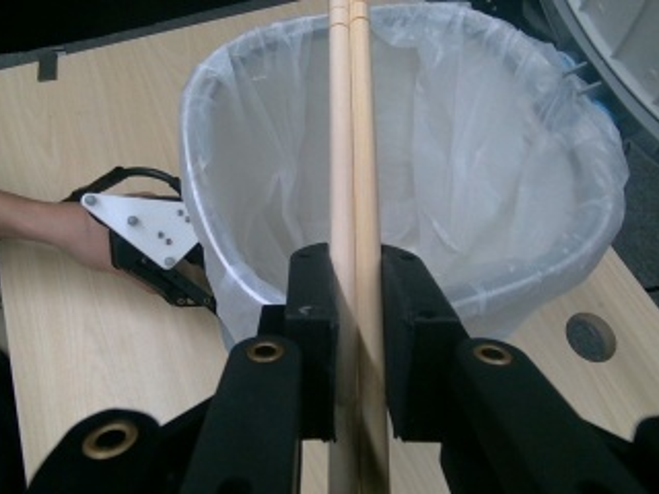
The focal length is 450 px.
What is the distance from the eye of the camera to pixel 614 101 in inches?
8.86

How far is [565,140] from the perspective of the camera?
0.786 ft

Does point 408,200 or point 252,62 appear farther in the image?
point 408,200

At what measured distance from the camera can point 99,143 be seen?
1.616ft

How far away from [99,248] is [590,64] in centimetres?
35.5

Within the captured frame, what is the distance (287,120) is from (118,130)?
1.001ft

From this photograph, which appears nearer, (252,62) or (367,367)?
(367,367)

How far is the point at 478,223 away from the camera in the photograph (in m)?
0.32

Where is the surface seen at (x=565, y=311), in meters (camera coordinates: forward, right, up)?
(0.460, 0.236, -0.065)

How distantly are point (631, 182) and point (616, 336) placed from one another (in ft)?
3.88

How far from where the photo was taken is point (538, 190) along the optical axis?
25.7cm

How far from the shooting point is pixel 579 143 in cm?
23.3

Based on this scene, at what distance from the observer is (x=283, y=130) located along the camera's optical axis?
0.30m

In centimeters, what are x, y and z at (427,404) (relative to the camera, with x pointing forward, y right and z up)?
(7.6, 1.6, -2.6)

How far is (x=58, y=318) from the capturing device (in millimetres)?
406

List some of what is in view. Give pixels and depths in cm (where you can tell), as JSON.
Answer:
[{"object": "chopsticks", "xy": [351, 155]}, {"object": "bin", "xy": [406, 163], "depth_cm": 36.8}]

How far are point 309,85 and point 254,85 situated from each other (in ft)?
0.14

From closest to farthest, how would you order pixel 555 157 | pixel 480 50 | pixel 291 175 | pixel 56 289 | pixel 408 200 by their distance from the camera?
pixel 555 157
pixel 480 50
pixel 291 175
pixel 408 200
pixel 56 289
